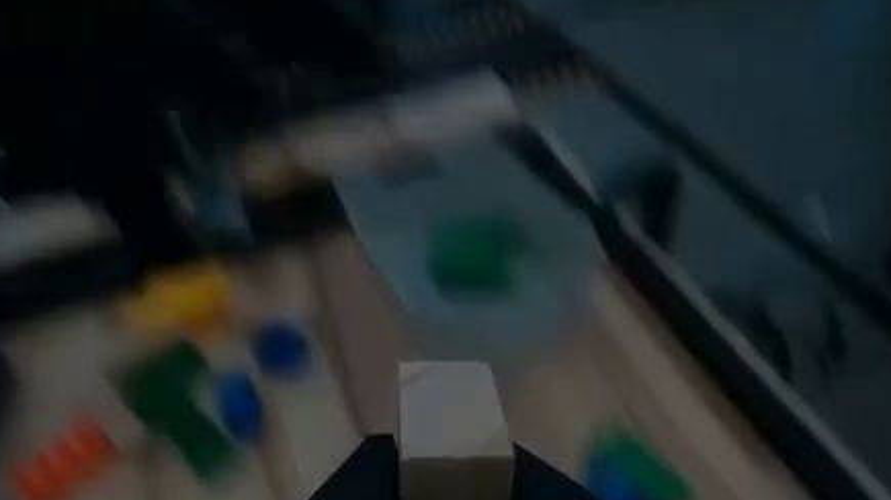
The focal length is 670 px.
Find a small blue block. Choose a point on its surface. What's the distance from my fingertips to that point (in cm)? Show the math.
Where the fingertips would meet: pixel (447, 465), depth ≈ 10.9 cm
Small blue block: pixel (238, 400), depth ≈ 46.5 cm
Forward = object depth − fingertip depth = 46.5 − 10.9 = 35.6 cm
Right of the fingertips ≈ -11.1 cm
Down from the fingertips ≈ 1.5 cm
Distance = √(forward² + right² + down²) = √(35.6² + (-11.1)² + 1.5²) = 37.3 cm
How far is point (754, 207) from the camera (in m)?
1.86
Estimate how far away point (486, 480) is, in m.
0.08
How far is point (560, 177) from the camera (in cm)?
60.9
